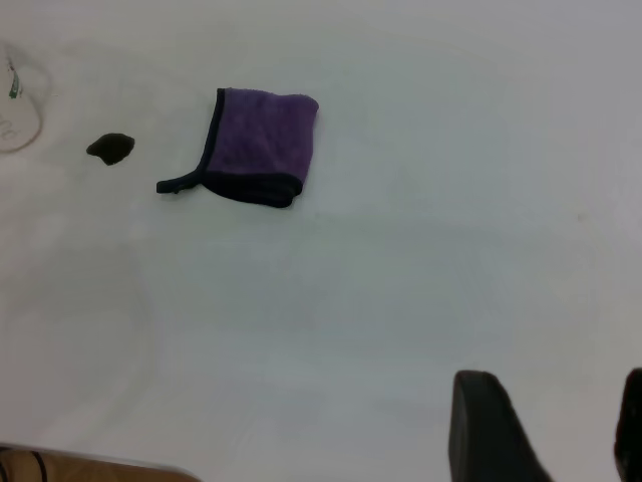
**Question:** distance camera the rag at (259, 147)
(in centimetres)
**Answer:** 58.3 cm

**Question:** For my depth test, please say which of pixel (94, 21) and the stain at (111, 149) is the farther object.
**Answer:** pixel (94, 21)

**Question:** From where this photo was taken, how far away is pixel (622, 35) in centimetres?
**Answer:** 67.0 cm

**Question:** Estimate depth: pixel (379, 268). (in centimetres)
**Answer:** 52.7 cm

